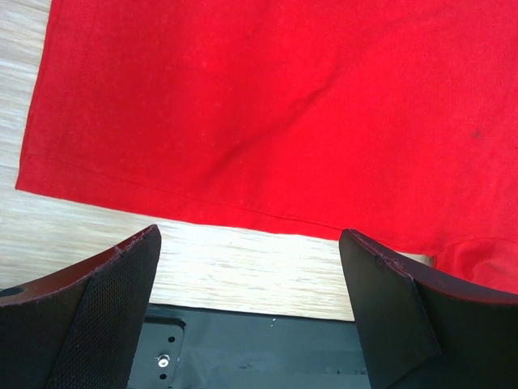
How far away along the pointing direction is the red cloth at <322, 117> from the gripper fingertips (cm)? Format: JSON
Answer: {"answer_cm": 14.2}
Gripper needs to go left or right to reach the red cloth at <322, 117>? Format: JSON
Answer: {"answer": "right"}
